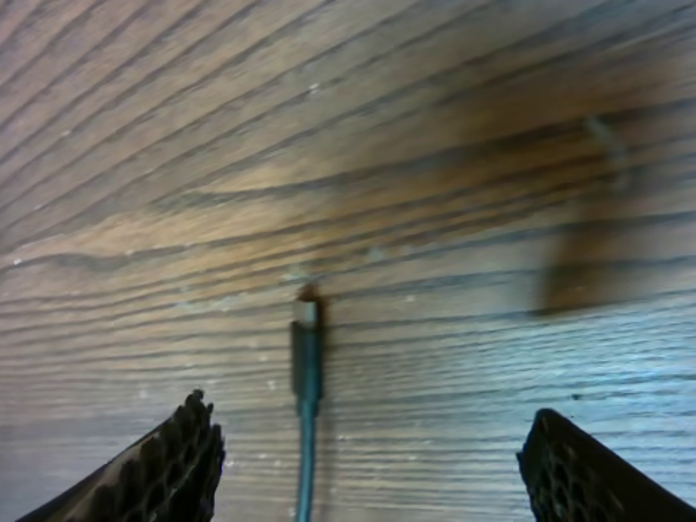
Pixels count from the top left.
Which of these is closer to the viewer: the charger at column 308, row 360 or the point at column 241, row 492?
charger at column 308, row 360
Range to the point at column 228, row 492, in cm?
18
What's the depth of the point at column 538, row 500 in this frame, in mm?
88
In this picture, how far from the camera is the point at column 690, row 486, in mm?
112
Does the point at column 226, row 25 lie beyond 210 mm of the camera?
No.
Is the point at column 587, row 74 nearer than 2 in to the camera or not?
No.
